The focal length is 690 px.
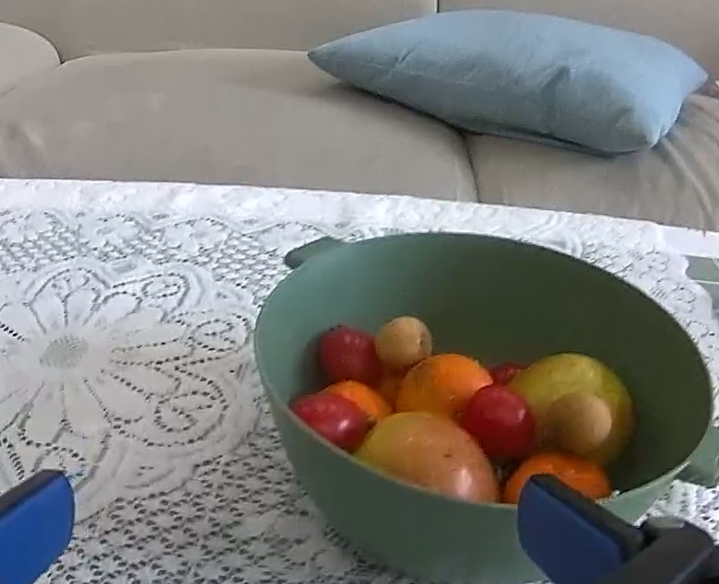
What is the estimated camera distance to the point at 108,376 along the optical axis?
376 millimetres

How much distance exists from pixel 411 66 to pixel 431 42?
0.138 ft

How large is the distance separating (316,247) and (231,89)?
60.2cm

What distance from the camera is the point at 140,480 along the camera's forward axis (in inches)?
12.19

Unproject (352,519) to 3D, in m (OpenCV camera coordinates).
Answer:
(-0.002, 0.082, 0.239)

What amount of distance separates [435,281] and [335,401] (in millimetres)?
112

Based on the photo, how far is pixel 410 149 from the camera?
0.760 meters

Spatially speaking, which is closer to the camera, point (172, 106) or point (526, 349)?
point (526, 349)

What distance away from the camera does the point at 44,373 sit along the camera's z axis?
0.370m

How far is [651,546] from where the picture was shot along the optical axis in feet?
0.271

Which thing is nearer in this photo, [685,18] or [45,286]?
[45,286]

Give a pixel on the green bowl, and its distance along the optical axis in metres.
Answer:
(667,339), 0.308 metres

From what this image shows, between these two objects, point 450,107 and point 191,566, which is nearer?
point 191,566

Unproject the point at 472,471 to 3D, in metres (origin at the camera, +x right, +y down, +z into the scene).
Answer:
(0.043, 0.067, 0.251)

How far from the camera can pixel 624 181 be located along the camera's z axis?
2.366ft

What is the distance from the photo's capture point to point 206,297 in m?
0.458

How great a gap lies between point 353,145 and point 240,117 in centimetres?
14.6

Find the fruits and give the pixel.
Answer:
(450, 405)

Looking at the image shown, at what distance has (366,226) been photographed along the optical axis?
1.842 ft
